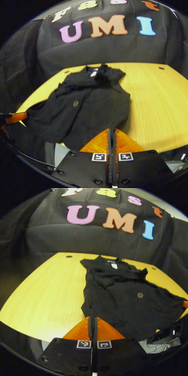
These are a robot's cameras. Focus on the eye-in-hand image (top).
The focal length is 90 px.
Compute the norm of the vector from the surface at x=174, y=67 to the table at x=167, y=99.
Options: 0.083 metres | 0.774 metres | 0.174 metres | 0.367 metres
0.774 metres
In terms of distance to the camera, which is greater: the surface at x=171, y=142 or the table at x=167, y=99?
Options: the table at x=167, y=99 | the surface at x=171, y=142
the table at x=167, y=99
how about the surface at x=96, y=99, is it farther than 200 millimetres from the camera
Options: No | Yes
Yes
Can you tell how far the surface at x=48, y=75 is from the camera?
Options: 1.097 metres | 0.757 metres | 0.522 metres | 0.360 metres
1.097 metres
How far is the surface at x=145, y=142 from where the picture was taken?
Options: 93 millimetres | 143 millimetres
143 millimetres
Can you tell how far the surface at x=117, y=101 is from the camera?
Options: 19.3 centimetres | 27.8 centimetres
27.8 centimetres
